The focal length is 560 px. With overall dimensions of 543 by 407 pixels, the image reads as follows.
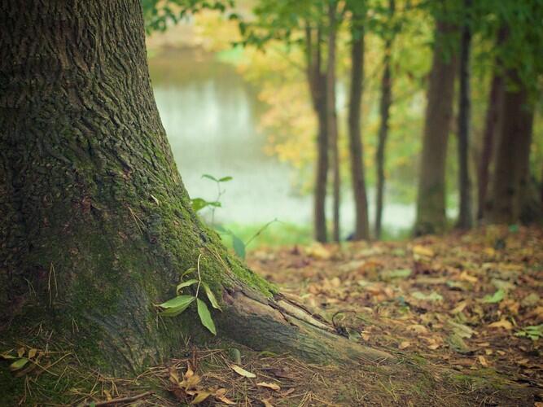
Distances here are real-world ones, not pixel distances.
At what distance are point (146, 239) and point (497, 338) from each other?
2137 millimetres

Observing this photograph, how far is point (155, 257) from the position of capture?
94.3 inches

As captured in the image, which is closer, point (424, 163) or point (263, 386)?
point (263, 386)

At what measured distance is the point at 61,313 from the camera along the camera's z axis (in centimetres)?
227

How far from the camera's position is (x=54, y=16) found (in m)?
2.26

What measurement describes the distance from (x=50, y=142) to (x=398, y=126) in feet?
48.8

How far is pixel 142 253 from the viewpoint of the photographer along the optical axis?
93.4 inches

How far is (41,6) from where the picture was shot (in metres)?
2.24

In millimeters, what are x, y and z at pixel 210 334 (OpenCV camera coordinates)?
(-273, 585, 2488)

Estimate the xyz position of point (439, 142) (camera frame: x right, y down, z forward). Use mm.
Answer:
(2595, -951, 8602)

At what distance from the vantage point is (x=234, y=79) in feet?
81.4

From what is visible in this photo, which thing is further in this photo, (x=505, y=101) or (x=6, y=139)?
(x=505, y=101)

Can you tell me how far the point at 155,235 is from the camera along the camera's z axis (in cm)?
241

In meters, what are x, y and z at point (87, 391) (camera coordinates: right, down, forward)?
(-0.72, 0.73, 2.16)

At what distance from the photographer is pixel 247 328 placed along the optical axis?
2.52 m

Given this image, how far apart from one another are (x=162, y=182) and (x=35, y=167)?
54 cm

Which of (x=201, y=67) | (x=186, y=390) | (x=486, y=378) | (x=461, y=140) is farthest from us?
(x=201, y=67)

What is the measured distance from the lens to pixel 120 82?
96.4 inches

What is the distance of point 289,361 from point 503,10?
4.16 m

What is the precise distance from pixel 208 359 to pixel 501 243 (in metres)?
4.23

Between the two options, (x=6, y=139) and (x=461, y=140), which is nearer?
(x=6, y=139)

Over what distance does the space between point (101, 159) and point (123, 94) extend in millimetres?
321

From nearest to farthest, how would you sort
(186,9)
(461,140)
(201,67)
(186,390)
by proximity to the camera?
(186,390)
(186,9)
(461,140)
(201,67)
